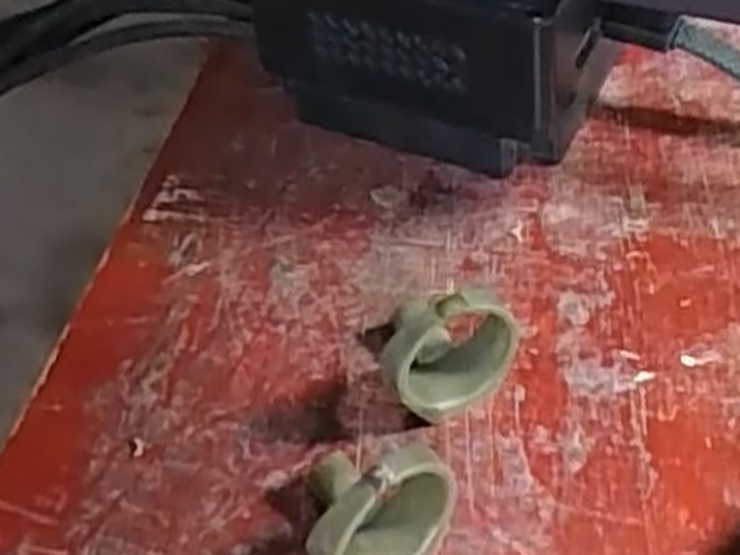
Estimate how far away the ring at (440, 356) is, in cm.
19.5
